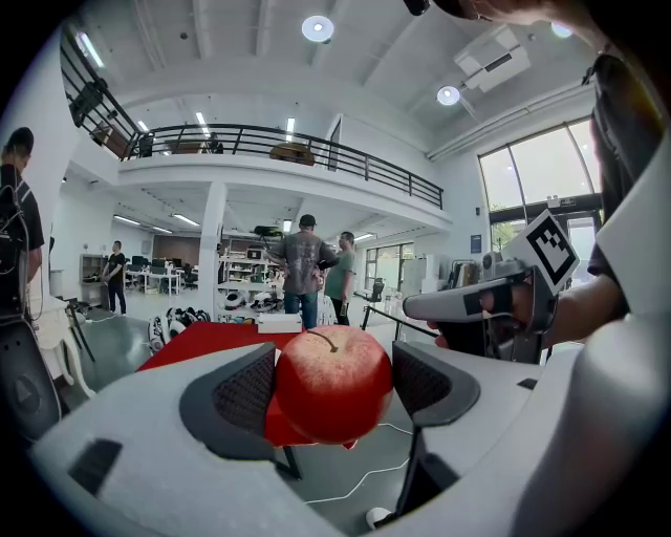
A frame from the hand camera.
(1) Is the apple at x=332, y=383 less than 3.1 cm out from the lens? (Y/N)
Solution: N
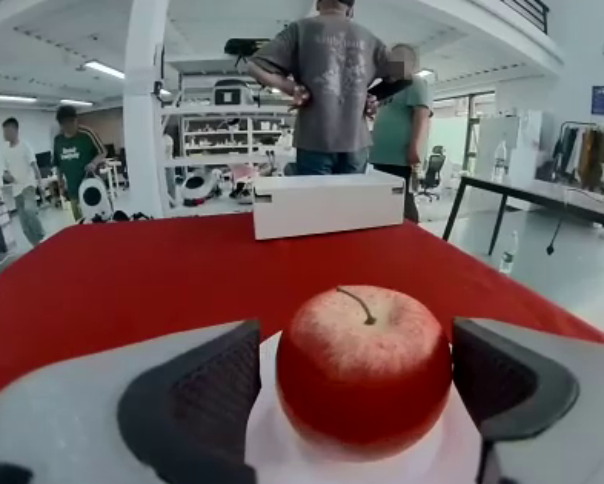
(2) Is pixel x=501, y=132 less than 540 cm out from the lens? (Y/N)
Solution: Y
